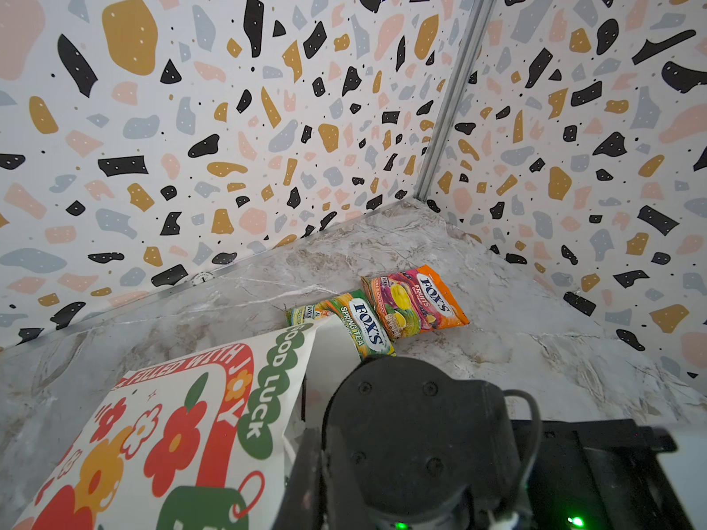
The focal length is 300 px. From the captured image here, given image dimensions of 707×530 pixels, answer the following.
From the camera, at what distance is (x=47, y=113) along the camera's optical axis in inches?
11.74

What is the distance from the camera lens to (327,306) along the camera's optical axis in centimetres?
48.0

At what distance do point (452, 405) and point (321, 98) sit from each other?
0.52 m

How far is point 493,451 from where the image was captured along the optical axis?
101 mm

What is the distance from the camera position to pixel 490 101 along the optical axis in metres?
0.69

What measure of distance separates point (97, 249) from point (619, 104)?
2.831 ft

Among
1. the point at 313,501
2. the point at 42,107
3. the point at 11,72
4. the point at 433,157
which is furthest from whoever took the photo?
the point at 433,157

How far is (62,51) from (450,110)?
0.70 metres

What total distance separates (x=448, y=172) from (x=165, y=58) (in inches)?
25.96

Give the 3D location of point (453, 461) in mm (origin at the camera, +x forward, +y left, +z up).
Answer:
(101, -33, -62)

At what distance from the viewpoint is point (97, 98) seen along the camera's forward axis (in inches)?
12.60

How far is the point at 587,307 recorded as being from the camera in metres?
0.68

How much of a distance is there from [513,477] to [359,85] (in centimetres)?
58.8

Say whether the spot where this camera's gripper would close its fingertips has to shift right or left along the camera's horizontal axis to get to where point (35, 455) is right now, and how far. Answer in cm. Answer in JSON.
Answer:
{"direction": "left", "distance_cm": 35.2}

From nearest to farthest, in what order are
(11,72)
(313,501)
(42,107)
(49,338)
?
(313,501), (11,72), (42,107), (49,338)

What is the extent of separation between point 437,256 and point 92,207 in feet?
2.00

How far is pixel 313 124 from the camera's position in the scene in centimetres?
53.2

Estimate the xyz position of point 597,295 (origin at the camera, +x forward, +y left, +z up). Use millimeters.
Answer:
(655, -497, -61)

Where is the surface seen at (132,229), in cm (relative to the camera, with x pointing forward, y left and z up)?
(41.8, 33.3, 5.0)

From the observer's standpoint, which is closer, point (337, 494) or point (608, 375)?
point (337, 494)

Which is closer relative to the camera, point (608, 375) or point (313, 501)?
point (313, 501)

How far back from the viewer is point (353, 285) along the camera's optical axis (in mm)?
567

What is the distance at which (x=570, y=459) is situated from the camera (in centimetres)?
14.3

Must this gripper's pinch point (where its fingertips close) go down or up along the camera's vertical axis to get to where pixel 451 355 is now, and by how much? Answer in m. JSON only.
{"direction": "down", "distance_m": 0.084}

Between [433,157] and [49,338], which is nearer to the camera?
[49,338]

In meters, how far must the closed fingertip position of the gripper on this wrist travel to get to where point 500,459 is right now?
0.06

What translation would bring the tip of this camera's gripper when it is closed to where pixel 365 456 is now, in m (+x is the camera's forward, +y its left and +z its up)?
(0.015, -0.013, -0.010)
